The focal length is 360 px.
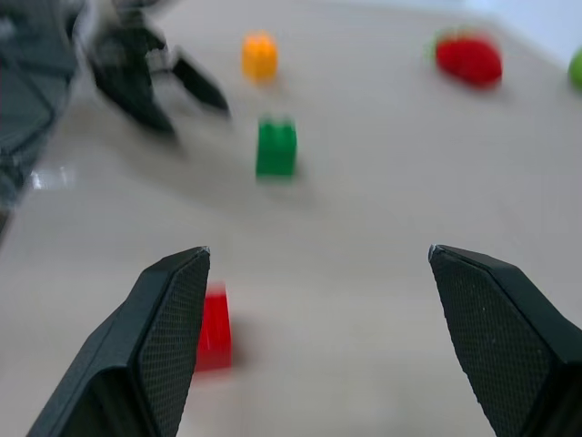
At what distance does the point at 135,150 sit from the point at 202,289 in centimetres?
23.1

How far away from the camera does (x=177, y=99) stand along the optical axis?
348 millimetres

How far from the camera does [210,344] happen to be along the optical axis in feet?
0.508

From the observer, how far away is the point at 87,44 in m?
0.264

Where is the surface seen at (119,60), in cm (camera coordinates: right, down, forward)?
(-12.8, -11.9, 27.2)

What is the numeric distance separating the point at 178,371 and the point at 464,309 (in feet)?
0.213

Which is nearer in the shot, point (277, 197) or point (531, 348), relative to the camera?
point (531, 348)

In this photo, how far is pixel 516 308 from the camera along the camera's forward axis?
0.216 feet

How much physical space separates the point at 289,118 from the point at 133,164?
154 millimetres

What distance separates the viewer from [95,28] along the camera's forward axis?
264mm

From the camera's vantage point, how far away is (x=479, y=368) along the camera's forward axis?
7.7 centimetres

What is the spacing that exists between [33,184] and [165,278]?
0.239 metres

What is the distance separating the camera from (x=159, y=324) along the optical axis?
0.214 feet

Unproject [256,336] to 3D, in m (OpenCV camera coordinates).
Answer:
(-0.017, 0.064, 0.194)

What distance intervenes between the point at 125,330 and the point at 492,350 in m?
0.071

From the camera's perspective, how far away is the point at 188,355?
0.265 ft

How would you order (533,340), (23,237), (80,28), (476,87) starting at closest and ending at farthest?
(533,340) → (23,237) → (80,28) → (476,87)

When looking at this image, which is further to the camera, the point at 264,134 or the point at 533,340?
the point at 264,134

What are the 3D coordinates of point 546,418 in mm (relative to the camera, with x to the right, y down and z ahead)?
(44, 34, 60)

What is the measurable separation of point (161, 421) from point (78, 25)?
1.036 ft

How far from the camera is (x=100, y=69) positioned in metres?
0.267

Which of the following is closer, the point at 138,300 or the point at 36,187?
the point at 138,300

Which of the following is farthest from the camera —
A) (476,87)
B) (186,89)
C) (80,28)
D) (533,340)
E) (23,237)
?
(476,87)
